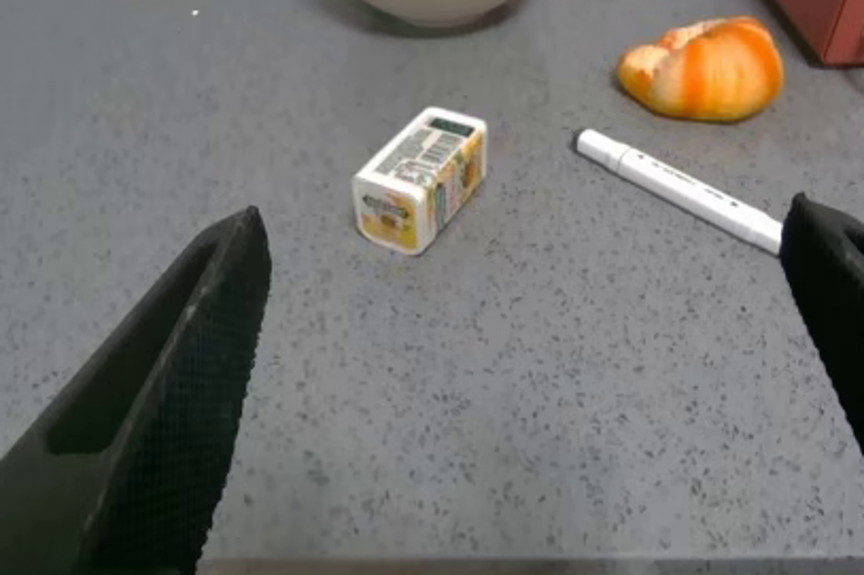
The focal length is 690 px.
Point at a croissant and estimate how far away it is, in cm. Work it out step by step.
Location: (707, 77)
Edge pixels: (630, 92), (777, 56)
Size in the image = sqrt((777 - 630)^2 + (92 - 56)^2) = 151 px
Physical size ≈ 9.2 cm
Distance = focal length * physical size / size in the image = 690 * 9.2 / 151 = 42.0 cm
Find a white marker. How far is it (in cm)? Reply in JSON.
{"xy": [676, 185], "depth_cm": 38.4}
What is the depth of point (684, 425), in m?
0.292
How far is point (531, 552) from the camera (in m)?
0.254
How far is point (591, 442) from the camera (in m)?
0.287
